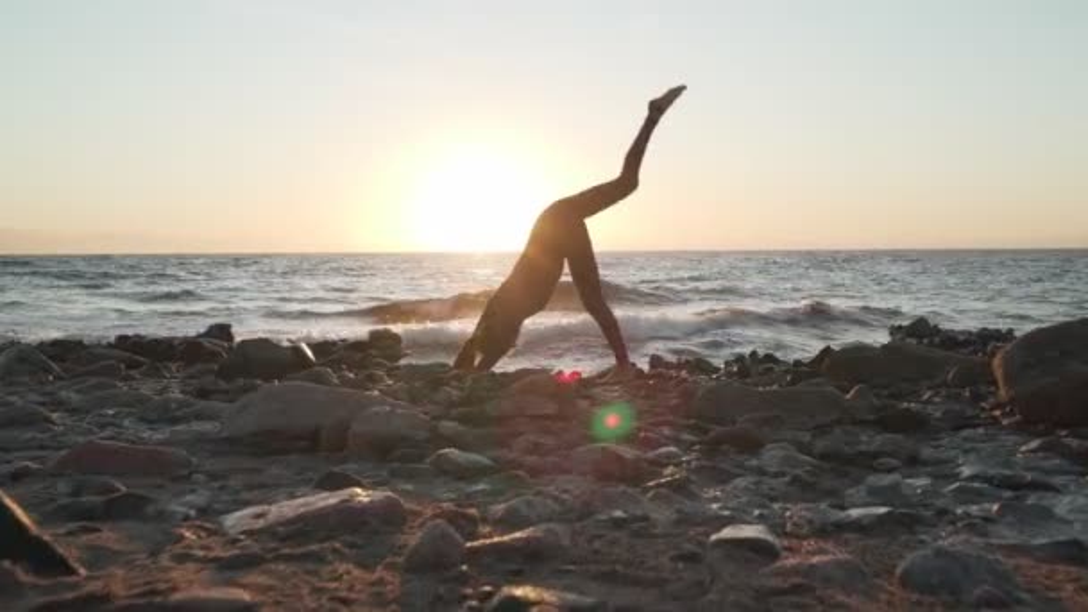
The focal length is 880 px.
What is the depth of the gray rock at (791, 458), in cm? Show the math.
Endpoints: (756, 461), (817, 461)
Real size ≈ 26.2 cm
Apparent size = 817 − 756 = 61 px
Distance from the camera = focal length × real size ÷ apparent size = 880 × 26.2 ÷ 61 = 378.0 cm
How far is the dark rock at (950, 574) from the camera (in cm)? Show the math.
Endpoints: (897, 567), (1019, 589)
Real size ≈ 32.1 cm
Apparent size = √((1019 − 897)² + (589 − 567)²) = 124 px
Distance from the camera = focal length × real size ÷ apparent size = 880 × 32.1 ÷ 124 = 227.8 cm
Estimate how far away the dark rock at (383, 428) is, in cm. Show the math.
Endpoints: (346, 431), (430, 431)
Real size ≈ 39.0 cm
Apparent size = 430 − 346 = 84 px
Distance from the camera = focal length × real size ÷ apparent size = 880 × 39.0 ÷ 84 = 408.6 cm
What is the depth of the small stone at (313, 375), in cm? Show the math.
Endpoints: (287, 376), (340, 383)
Real size ≈ 38.8 cm
Apparent size = √((340 − 287)² + (383 − 376)²) = 53 px
Distance from the camera = focal length × real size ÷ apparent size = 880 × 38.8 ÷ 53 = 644.2 cm
